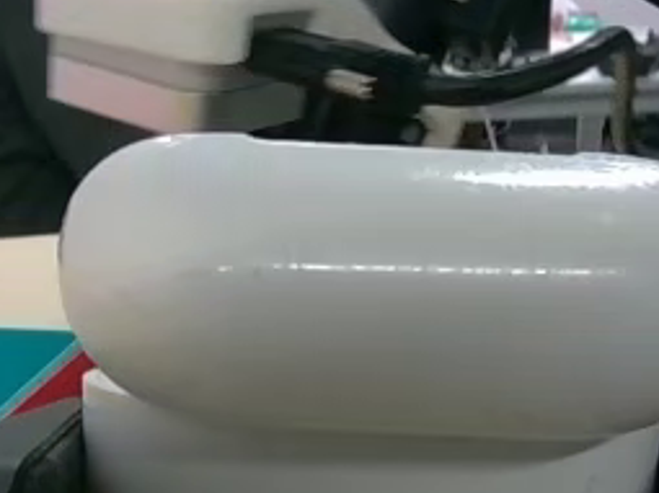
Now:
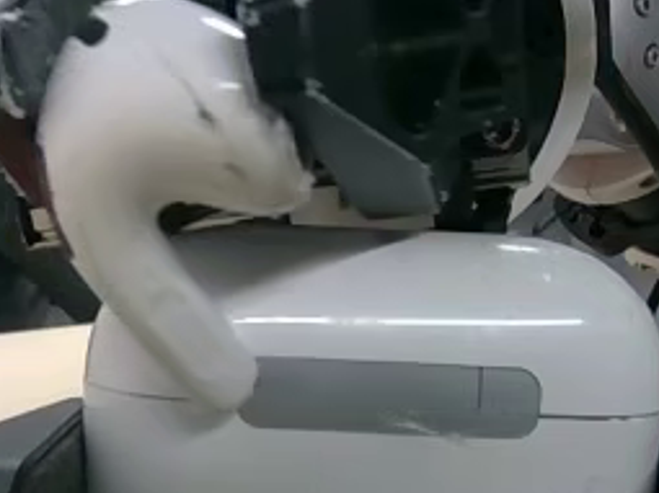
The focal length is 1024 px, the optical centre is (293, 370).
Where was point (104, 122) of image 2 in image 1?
moved
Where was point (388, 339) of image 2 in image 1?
moved
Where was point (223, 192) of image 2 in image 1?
moved
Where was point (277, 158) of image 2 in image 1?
moved
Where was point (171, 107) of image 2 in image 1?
moved
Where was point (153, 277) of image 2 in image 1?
moved
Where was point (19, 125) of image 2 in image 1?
moved
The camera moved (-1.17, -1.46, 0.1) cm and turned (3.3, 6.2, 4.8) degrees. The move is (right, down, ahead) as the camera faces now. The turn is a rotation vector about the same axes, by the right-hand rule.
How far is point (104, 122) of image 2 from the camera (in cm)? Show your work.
Match in image 1: it moved, so can't triangulate
Depth by eye ≈ 7.0 cm
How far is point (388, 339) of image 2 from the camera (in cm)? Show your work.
Match in image 1: it moved, so can't triangulate
Depth by eye ≈ 8.3 cm
